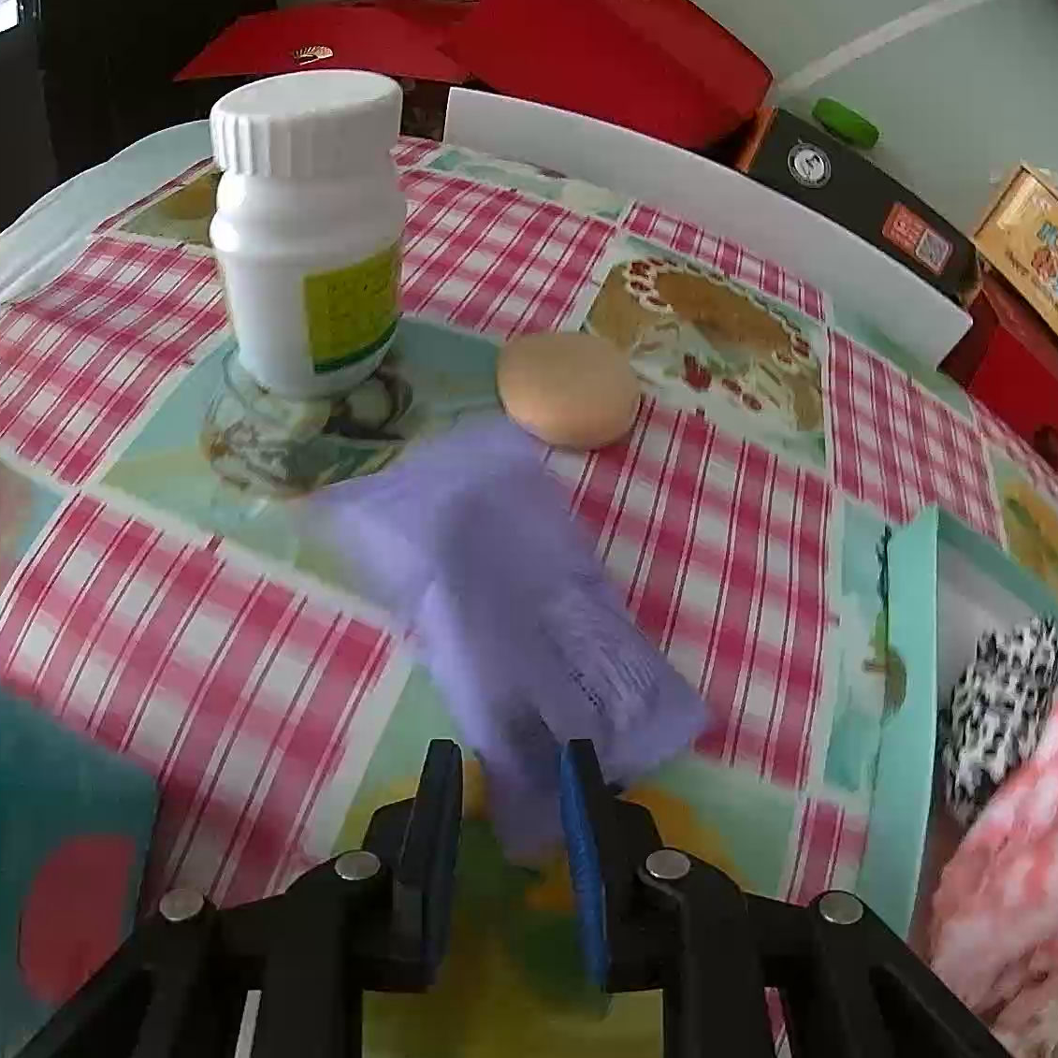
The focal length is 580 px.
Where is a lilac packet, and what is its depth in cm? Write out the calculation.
Pixel: (465, 539)
Endpoints: (431, 673), (603, 575)
Size in pixels = √((603 − 431)² + (673 − 575)²) = 198 px
Real size ≈ 5.4 cm
Distance from the camera = focal length × real size / size in pixels = 580 × 5.4 / 198 = 15.8 cm
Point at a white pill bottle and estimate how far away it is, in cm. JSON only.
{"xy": [310, 218], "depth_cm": 11.4}
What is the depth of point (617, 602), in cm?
15.7
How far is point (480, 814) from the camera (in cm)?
13.1
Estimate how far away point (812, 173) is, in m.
0.25
